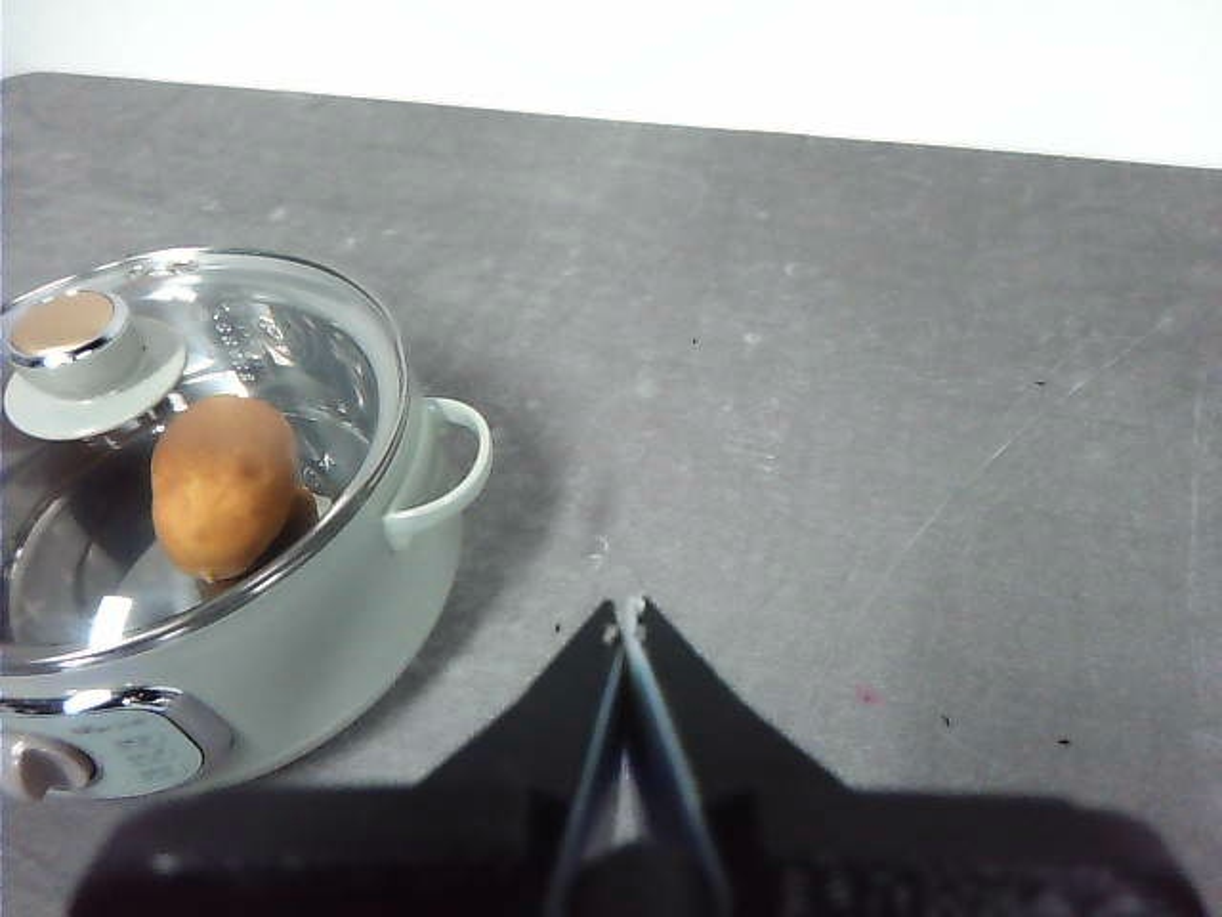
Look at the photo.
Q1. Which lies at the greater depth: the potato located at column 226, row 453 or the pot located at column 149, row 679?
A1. Between the potato located at column 226, row 453 and the pot located at column 149, row 679, the more distant from the lens is the potato.

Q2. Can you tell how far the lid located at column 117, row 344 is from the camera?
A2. The lid located at column 117, row 344 has a depth from the camera of 13.0 inches.

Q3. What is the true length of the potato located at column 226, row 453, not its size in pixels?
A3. Taking its longest dimension, the potato located at column 226, row 453 measures about 3.4 inches.

